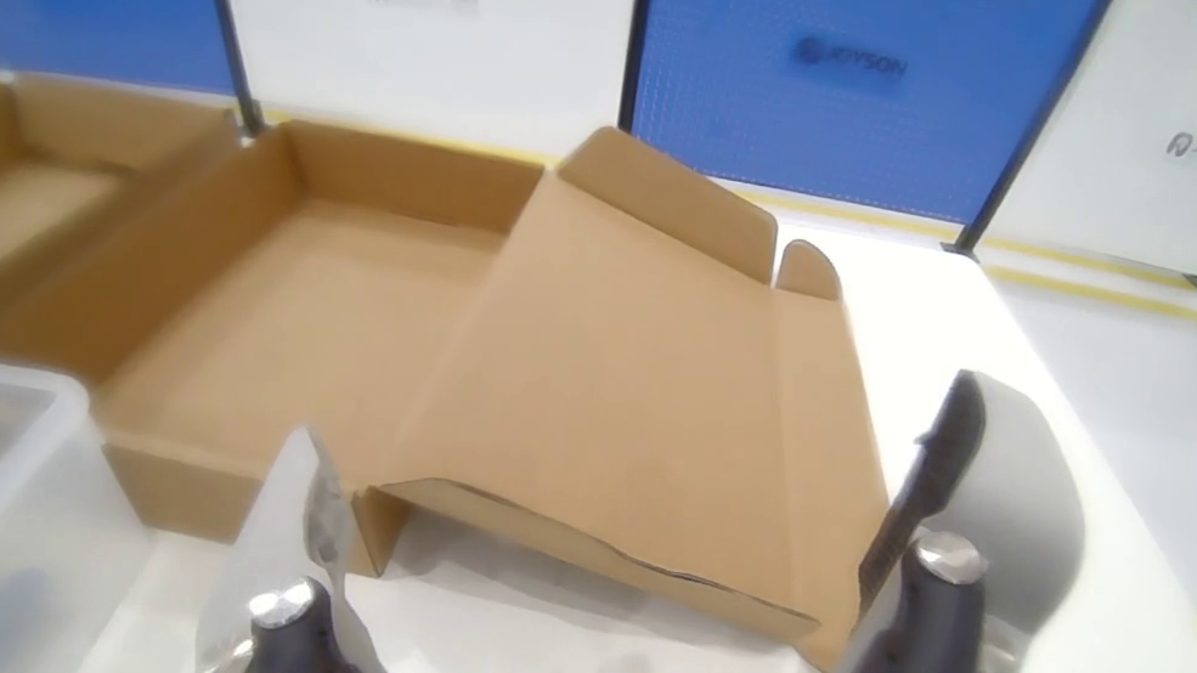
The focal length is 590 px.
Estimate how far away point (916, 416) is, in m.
0.419
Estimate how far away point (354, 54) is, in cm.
215.9
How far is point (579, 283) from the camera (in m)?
0.374
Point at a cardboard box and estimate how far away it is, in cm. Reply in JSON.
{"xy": [574, 360], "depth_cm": 33.0}
